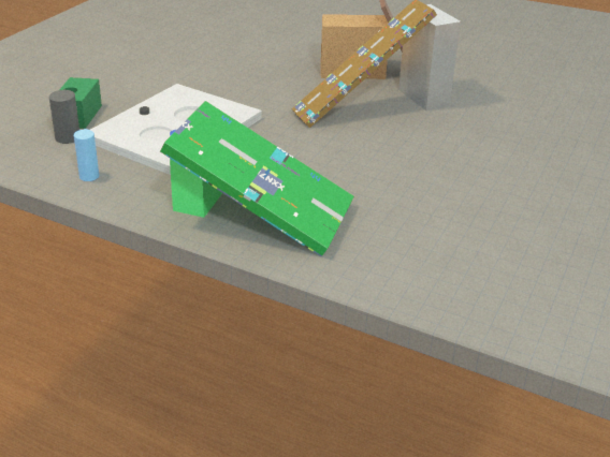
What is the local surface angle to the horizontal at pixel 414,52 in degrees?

90

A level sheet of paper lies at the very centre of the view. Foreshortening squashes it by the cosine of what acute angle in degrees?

55

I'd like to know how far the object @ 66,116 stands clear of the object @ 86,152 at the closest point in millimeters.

83

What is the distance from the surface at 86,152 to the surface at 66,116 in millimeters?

108

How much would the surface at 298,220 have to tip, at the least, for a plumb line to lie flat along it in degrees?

64

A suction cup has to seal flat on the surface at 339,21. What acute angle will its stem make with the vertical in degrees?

2

